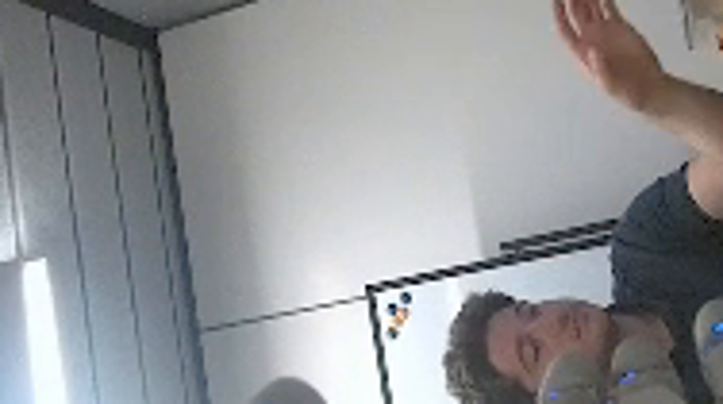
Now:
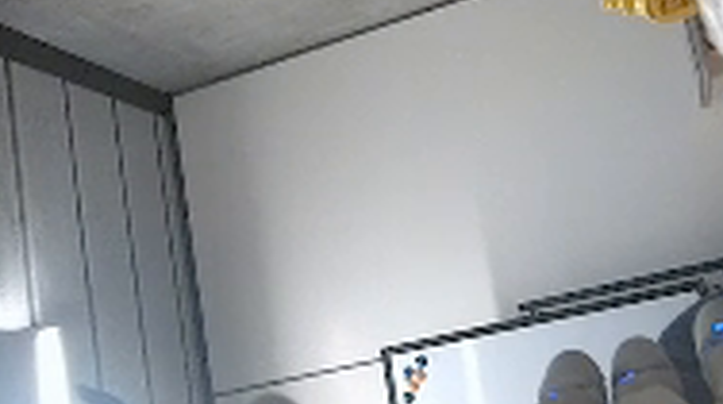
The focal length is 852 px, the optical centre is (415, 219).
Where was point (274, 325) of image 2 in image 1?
[259, 261]
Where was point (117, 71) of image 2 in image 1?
[101, 5]
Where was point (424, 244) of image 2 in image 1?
[410, 183]
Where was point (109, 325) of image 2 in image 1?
[96, 258]
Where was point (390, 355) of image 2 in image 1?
[372, 293]
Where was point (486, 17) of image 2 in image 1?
out of view
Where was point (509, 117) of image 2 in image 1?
[496, 57]
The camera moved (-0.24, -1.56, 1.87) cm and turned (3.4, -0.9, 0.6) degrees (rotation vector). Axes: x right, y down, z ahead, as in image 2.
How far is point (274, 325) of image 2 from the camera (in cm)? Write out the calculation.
Same point in image 1: (259, 261)
Lens distortion: small, but non-square pixels can throw off triangulation
Estimated depth ≈ 250.9 cm
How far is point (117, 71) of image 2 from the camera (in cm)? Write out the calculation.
Same point in image 1: (101, 5)
Lens distortion: small, but non-square pixels can throw off triangulation
Estimated depth ≈ 243.9 cm
